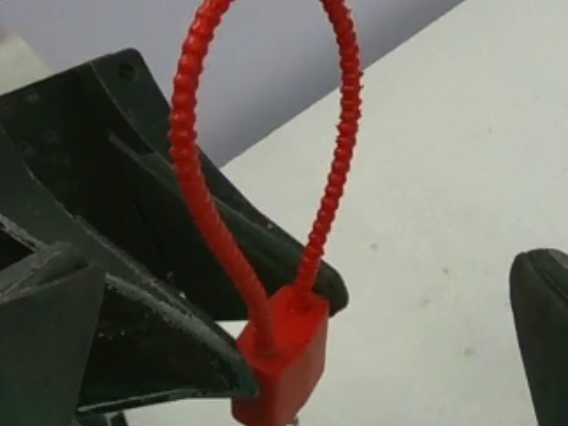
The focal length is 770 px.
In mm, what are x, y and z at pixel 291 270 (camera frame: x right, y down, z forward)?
(3, 17, 238)

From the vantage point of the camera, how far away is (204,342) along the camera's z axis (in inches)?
8.42

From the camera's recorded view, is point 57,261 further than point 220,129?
No

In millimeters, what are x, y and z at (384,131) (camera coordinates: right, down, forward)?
(99, -81, 741)

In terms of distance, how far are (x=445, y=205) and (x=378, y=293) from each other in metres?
0.10

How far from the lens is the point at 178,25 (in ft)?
2.48

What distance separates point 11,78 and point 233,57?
546 mm

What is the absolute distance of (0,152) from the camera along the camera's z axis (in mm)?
236

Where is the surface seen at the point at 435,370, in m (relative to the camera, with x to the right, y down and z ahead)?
(0.106, 0.109, 0.535)

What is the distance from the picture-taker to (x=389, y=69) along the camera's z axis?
31.78 inches

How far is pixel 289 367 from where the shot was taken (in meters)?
0.22

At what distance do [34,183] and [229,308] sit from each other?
0.252 feet

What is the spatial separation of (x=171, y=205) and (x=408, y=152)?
0.47 meters

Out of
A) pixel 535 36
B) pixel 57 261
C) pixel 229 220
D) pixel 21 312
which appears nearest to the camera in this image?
pixel 21 312

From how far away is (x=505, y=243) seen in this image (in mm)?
583

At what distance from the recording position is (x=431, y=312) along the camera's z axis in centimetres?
56.9

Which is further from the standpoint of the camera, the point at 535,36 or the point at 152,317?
the point at 535,36

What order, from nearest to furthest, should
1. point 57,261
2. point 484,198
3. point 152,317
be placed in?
point 57,261 < point 152,317 < point 484,198

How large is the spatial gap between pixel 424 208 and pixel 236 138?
0.28 meters

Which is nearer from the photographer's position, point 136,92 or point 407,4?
point 136,92

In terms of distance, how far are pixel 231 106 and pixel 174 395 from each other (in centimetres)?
61.7

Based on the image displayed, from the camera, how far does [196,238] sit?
0.26m

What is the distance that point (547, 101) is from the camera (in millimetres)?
672
